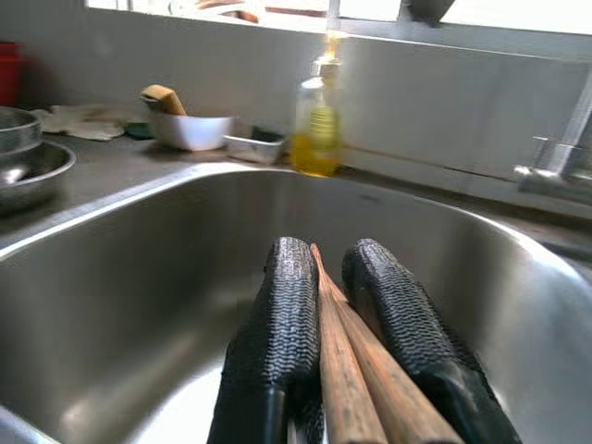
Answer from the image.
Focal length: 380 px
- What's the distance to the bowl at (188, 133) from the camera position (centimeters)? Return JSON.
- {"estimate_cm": 52.3}
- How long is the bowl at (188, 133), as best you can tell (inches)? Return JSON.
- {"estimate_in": 4.2}
